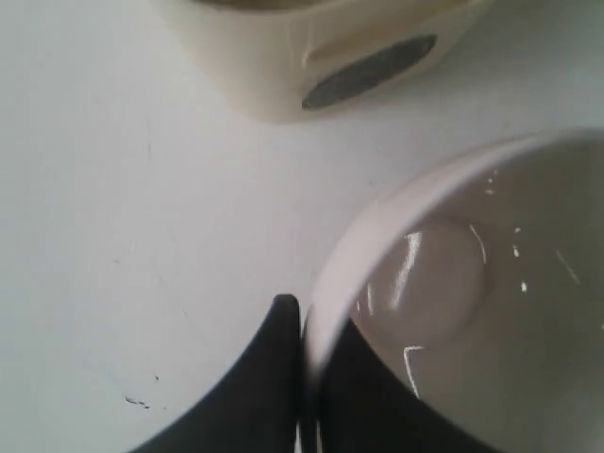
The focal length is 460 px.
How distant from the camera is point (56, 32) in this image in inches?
11.41

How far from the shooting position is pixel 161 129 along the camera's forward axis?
285 mm

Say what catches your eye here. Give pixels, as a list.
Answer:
- bowl [453, 311]

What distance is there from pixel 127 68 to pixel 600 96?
293mm

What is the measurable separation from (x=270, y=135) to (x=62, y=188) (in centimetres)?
12.8

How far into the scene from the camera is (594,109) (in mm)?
290

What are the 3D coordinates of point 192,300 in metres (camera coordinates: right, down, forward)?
(-0.063, 0.056, 0.274)

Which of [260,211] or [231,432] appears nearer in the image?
[231,432]

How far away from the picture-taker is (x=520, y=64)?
29.2 centimetres

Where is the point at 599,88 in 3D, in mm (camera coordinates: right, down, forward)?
(186, -73, 292)

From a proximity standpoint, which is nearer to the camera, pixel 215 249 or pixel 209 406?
pixel 209 406

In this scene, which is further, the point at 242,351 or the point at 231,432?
the point at 242,351

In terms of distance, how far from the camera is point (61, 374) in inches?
10.57

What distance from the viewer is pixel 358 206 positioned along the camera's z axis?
0.927 feet

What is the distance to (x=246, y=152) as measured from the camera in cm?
28.5

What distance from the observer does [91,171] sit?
0.282 m

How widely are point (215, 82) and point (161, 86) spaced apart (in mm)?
33

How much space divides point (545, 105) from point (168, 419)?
0.292 meters
